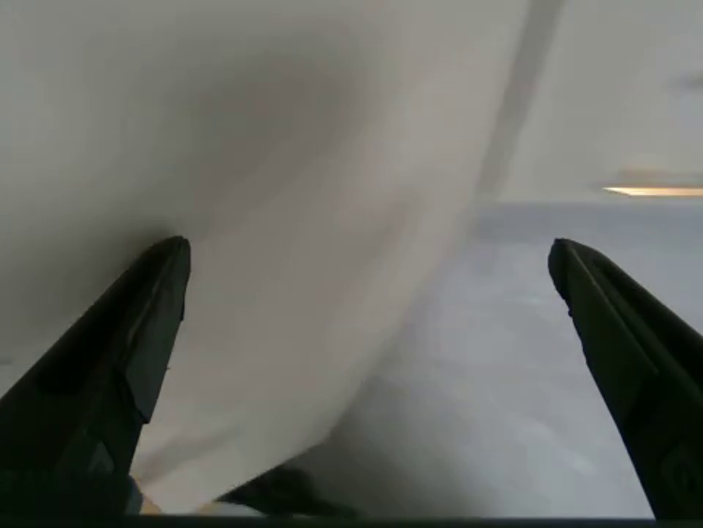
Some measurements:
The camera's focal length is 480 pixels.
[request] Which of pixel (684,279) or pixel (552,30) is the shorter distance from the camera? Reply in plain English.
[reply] Looking at pixel (684,279) and pixel (552,30), the camera sits closer to pixel (552,30).
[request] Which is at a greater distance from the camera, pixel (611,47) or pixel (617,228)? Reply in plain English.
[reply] Out of pixel (611,47) and pixel (617,228), the one further from the camera is pixel (617,228).
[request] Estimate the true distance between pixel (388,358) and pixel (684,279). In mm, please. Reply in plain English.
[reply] The distance of pixel (388,358) from pixel (684,279) is about 450 millimetres.
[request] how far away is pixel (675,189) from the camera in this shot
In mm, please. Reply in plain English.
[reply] From where the picture was taken, pixel (675,189) is about 561 millimetres away.
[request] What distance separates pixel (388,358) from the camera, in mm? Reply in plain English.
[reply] From the look of it, pixel (388,358) is 745 millimetres from the camera.
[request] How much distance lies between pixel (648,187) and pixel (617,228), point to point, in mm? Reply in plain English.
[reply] Taking depth into account, pixel (648,187) and pixel (617,228) are 172 millimetres apart.
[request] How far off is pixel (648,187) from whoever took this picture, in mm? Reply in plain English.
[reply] The estimated depth of pixel (648,187) from the camera is 563 millimetres.
